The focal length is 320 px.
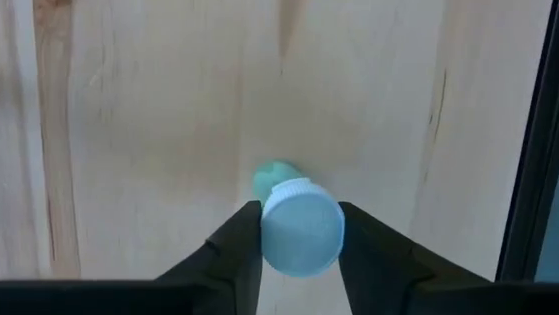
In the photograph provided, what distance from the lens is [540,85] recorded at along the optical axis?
161 millimetres

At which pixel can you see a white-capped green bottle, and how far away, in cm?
[299, 227], 8.9 cm

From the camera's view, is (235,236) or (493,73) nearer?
(235,236)

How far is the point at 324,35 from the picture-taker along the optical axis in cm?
14.8

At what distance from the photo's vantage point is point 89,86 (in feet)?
0.470

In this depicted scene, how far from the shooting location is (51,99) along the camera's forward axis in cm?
14.3

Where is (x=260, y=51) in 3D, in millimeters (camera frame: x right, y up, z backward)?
(-9, 48, -147)

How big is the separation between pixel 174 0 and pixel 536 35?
0.170m

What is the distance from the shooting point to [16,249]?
6.07 inches

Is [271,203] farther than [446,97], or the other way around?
[446,97]

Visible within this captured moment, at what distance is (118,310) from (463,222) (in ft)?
0.593

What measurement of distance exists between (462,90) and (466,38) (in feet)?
0.079

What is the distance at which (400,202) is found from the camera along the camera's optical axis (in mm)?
167

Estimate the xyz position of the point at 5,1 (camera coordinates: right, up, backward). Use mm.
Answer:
(-115, 65, -134)

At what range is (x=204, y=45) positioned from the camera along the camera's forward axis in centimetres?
14.4

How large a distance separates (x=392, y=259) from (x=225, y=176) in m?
0.103

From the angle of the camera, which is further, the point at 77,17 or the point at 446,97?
the point at 446,97

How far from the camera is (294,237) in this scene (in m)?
0.089
